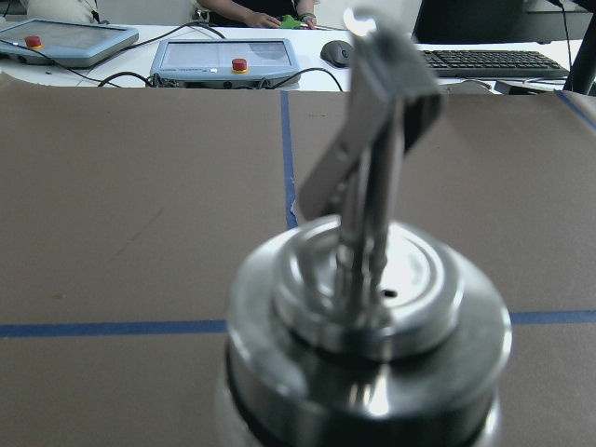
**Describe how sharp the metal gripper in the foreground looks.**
Blurry and out of focus.

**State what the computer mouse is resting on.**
The white table.

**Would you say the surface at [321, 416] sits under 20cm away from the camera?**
Yes.

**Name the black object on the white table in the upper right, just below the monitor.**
It is a computer keyboard.

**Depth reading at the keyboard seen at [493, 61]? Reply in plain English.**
About 100.7cm.

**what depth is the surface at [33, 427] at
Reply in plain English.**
Roughly 22.9cm.

